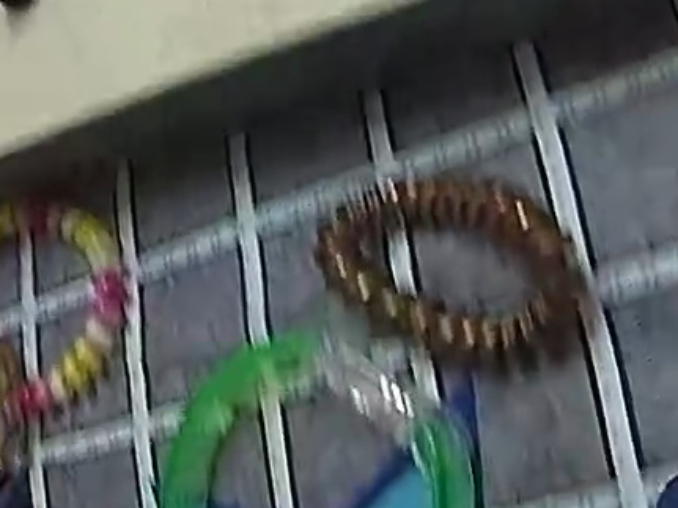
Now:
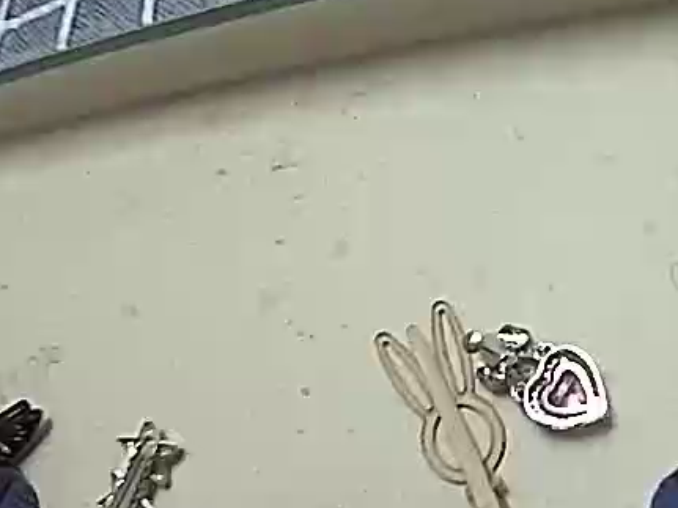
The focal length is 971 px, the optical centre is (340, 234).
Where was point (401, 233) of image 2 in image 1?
out of view
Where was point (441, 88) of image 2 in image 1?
out of view
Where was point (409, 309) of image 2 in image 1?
out of view
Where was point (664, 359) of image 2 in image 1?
out of view
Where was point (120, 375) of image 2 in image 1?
out of view
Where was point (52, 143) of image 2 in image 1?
out of view
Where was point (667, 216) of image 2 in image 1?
out of view
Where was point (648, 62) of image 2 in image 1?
out of view
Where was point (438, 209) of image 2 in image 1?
out of view
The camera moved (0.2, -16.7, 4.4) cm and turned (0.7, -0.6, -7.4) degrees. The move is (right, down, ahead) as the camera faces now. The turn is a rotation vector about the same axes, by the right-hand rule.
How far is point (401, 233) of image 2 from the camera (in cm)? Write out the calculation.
Same point in image 1: out of view, so can't triangulate
Depth ≈ 24.3 cm
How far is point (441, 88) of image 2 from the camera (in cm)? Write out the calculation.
Same point in image 1: out of view, so can't triangulate
Depth ≈ 25.3 cm
